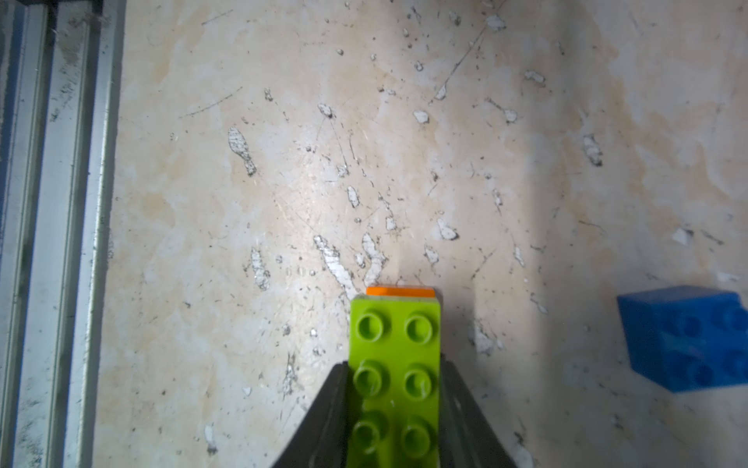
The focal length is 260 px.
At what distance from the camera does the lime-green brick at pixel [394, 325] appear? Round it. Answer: 8 cm
